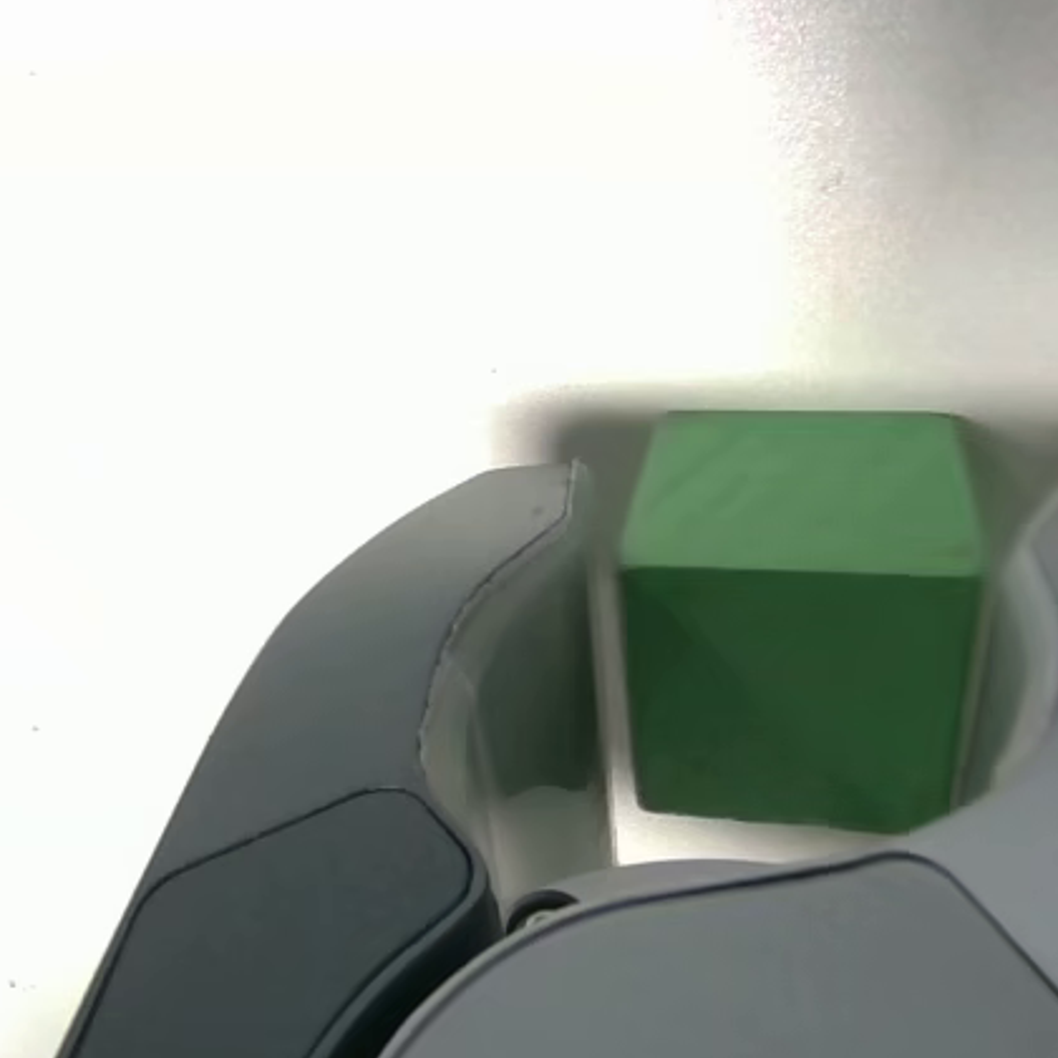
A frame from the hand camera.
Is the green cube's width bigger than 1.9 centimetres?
yes
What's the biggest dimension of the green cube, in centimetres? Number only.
5
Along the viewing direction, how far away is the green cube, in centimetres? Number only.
11
